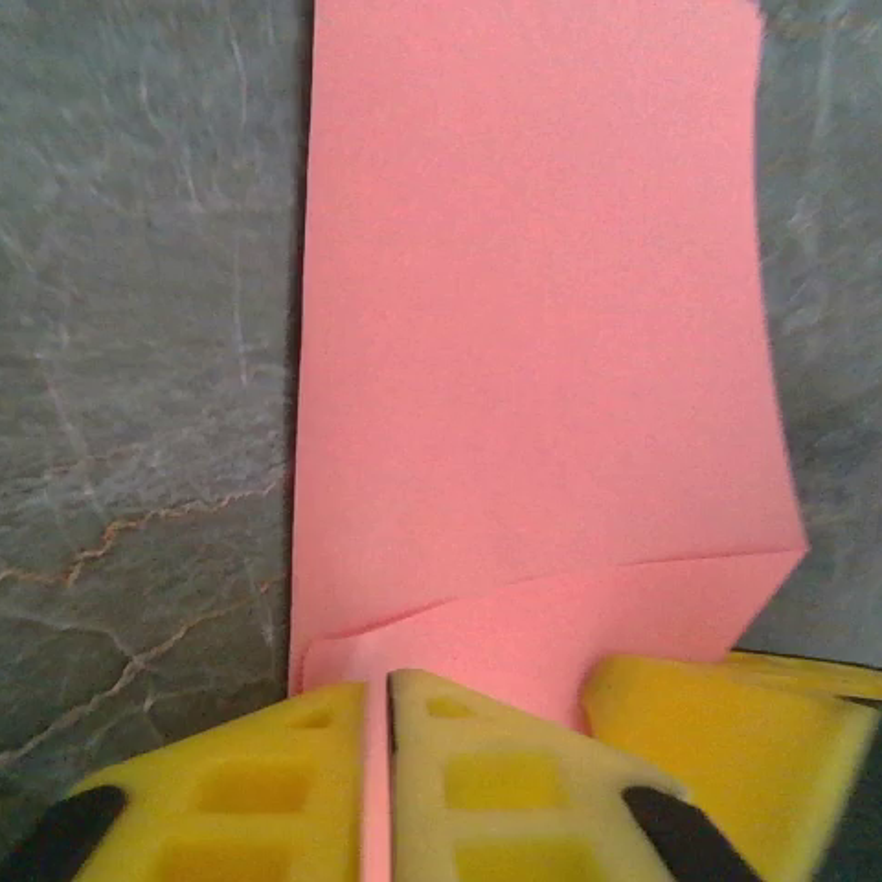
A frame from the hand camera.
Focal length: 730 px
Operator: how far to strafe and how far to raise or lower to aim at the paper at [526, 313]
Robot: That's 0.022 m to the right and 0.042 m up.
